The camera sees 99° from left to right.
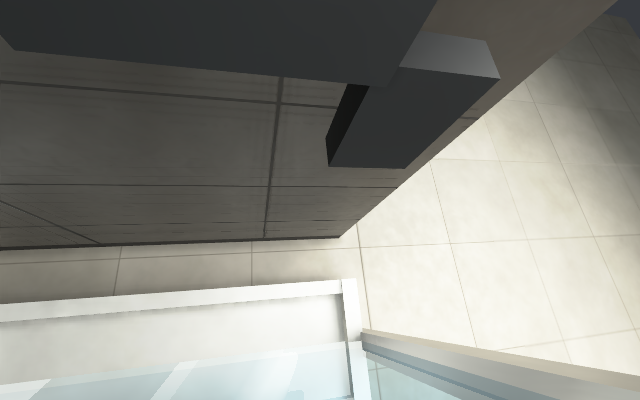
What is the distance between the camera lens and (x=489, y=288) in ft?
4.519

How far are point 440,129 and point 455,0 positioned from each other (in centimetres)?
13.9

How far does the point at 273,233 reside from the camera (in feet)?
3.647

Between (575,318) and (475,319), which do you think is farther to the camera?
(575,318)

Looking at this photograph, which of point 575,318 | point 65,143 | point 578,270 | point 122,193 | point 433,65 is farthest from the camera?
point 578,270

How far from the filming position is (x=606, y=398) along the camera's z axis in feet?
0.990

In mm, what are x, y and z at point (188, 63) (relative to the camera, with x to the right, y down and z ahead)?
(-72, -75, 152)

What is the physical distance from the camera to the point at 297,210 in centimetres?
86.8

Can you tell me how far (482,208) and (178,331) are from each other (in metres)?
1.576

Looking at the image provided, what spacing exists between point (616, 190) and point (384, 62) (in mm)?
2581

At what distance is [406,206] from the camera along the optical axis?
1.447 metres

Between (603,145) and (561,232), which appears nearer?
(561,232)

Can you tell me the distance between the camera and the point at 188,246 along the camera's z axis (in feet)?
3.764

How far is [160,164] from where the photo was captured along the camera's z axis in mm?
537

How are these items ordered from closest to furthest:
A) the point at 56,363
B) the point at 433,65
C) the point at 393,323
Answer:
the point at 433,65 < the point at 56,363 < the point at 393,323

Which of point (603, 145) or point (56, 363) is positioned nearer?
point (56, 363)

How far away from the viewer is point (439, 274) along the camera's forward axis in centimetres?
134.6

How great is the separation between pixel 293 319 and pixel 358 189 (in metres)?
0.575

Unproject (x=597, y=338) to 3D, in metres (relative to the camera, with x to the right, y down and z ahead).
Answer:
(1.419, 0.708, 1.406)

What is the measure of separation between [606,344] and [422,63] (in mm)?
2021

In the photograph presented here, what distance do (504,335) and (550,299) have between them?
369 mm

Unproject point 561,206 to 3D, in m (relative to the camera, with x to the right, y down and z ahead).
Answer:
(1.481, 0.040, 1.686)

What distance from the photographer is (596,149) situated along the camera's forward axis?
1961 mm
